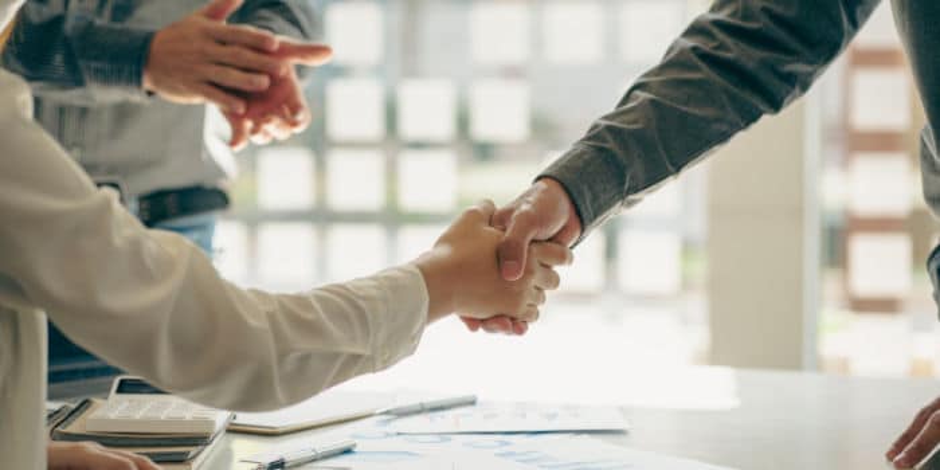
The span of the paper document at x=512, y=419 along its longest direction is one foot.
Relative to the camera, the calculator sits at a depth of six feet.
